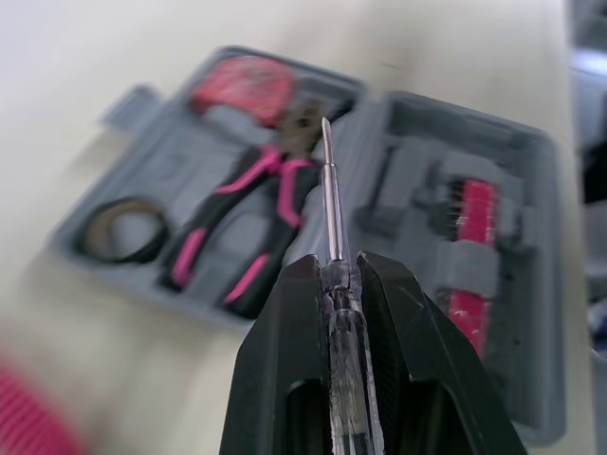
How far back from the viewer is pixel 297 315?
2.71 inches

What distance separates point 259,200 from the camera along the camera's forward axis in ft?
0.655

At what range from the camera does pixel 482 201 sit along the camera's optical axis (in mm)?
210

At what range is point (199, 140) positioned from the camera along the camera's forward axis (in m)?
0.224

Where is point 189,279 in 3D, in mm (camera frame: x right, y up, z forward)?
(-54, -24, 172)

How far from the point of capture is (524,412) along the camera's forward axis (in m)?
0.159

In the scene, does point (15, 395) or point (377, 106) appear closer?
point (15, 395)

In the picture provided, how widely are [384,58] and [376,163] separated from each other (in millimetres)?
137

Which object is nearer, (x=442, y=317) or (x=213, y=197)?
(x=442, y=317)

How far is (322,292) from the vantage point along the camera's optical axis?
8.0 cm

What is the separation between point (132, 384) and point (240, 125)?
0.153 metres

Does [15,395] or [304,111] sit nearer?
[15,395]

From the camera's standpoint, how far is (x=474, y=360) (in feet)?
0.200

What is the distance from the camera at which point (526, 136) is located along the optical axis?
0.243m

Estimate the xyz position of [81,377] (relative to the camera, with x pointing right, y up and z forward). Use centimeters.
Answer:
(-9.8, -6.5, 15.9)

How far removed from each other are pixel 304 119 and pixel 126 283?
140 millimetres

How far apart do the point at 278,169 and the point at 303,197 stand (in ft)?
0.081

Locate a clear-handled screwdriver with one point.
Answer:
(328, 191)
